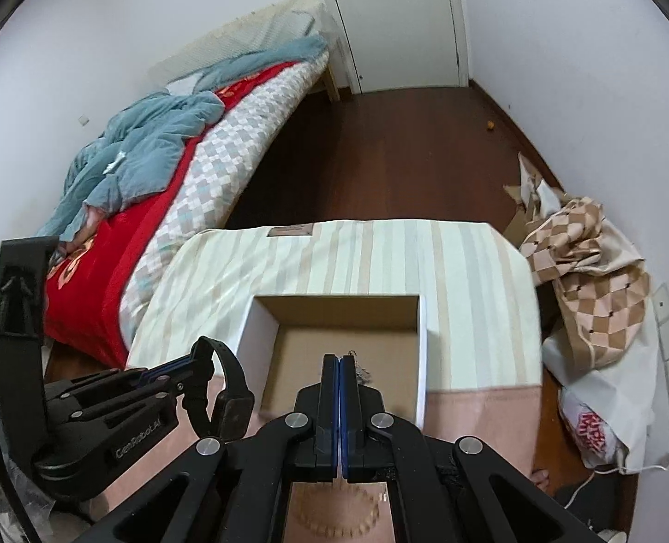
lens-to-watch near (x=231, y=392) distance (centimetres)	16
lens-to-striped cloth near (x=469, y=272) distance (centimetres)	32
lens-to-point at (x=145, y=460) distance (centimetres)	27
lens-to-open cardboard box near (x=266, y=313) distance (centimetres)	32
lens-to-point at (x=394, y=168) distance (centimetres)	122
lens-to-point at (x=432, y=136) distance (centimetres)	133
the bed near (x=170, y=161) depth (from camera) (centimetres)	62
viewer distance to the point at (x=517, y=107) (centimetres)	107
